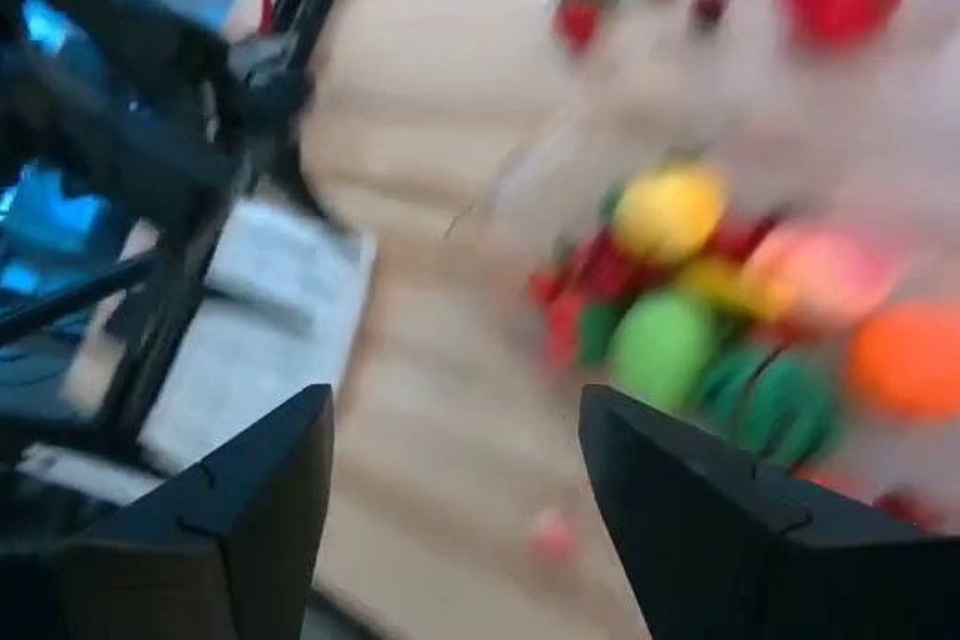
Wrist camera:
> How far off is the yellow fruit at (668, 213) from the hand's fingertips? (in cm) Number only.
23.4
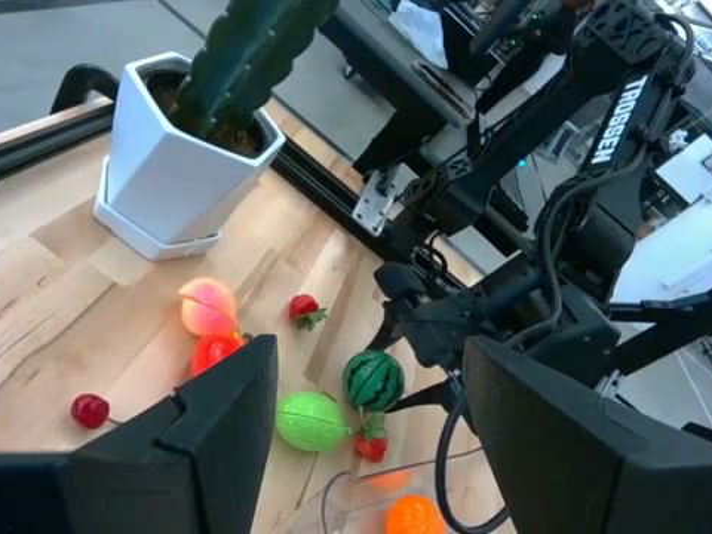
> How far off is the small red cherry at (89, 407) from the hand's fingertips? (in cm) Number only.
27.8
